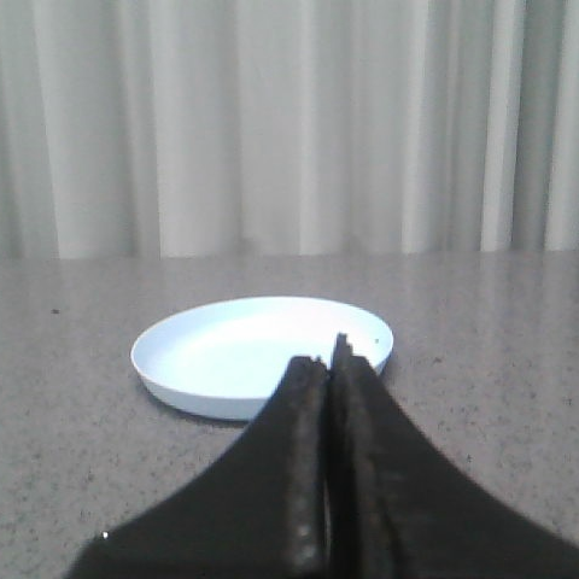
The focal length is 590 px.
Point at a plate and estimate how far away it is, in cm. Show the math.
Location: (235, 350)
Edges: (144, 385), (383, 320)
Span in pixels = √((383 − 144)² + (385 − 320)²) = 248 px
Physical span ≈ 18.5 cm
Distance = focal length × physical span / span in pixels = 590 × 18.5 / 248 = 44.0 cm
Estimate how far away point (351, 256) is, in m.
0.768
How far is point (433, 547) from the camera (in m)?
0.060
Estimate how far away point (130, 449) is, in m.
0.330
